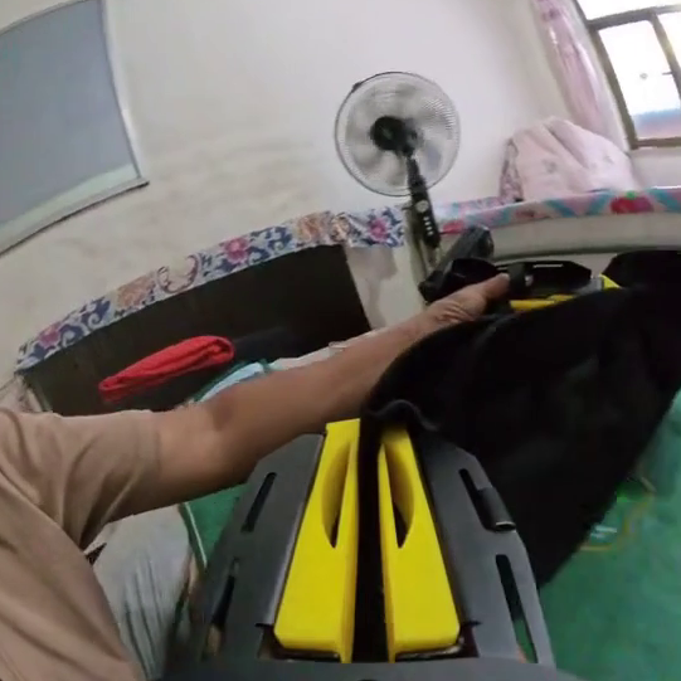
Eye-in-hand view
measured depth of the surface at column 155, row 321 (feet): 4.0
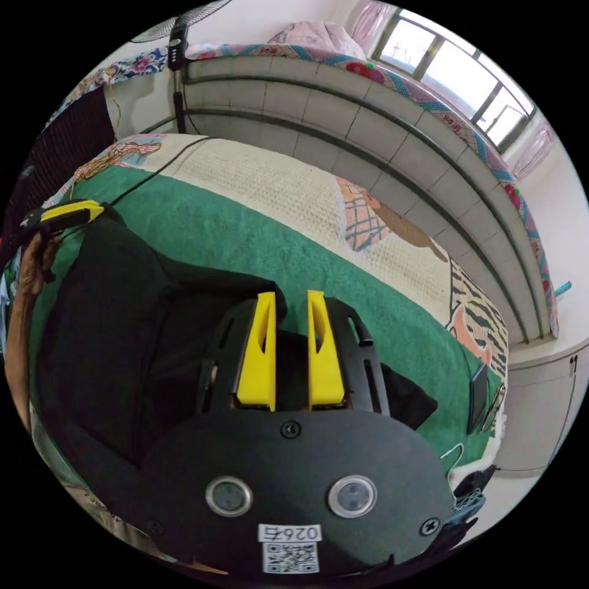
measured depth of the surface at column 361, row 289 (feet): 0.8
